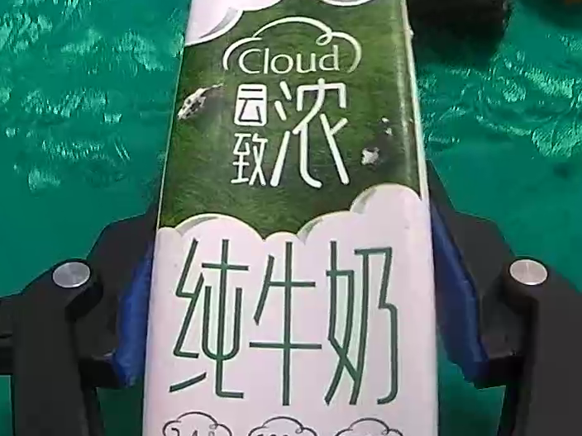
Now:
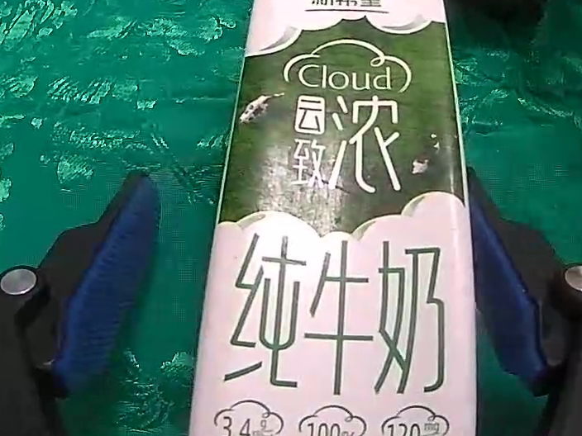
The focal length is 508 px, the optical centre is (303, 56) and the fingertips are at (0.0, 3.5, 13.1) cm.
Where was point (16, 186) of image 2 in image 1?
out of view
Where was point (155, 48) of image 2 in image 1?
[124, 62]
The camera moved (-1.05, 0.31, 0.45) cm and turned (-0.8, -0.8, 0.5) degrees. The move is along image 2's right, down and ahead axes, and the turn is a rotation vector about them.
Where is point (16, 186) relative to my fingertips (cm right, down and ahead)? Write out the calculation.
Match in image 1: out of view, so can't triangulate
Estimated depth ≈ 13.8 cm
Right of the camera ≈ -9.1 cm
Down from the camera ≈ 4.1 cm
From the fingertips = (right, down, depth) - fingertips = (-9.1, 4.1, 13.8) - (0.0, 3.5, 13.1) = (-9.1, 0.6, 0.7) cm
Between the fingers? no
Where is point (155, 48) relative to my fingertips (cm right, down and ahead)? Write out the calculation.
Match in image 1: (124, 62)
Lens distortion: too large to triangulate
Estimated depth ≈ 17.0 cm
Right of the camera ≈ -5.1 cm
Down from the camera ≈ -0.3 cm
From the fingertips = (right, down, depth) - fingertips = (-5.1, -0.3, 17.0) - (0.0, 3.5, 13.1) = (-5.1, -3.8, 3.9) cm
Between the fingers? no
